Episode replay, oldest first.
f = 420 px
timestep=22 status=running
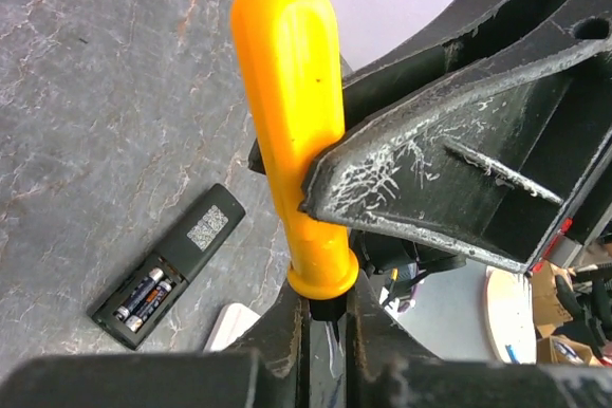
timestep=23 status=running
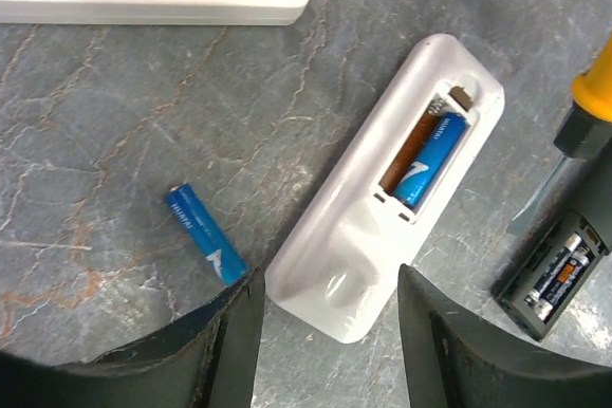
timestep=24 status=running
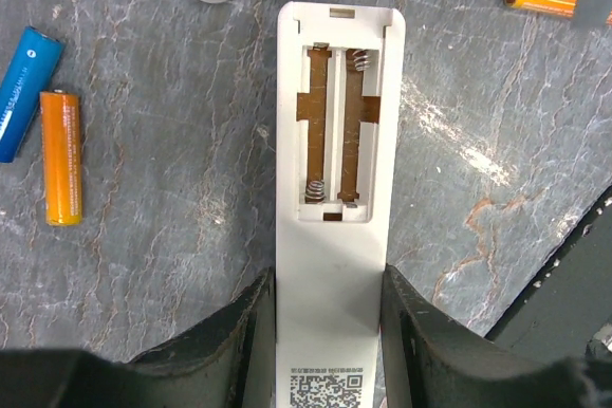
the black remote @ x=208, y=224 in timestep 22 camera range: 35 centimetres
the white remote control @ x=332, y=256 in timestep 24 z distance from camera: 13 centimetres
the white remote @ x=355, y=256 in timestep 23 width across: 5 centimetres
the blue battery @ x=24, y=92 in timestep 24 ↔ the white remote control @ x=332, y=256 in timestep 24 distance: 11 centimetres
